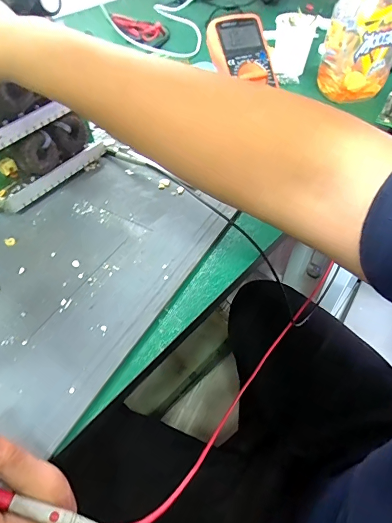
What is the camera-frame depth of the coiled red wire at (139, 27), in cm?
80.5
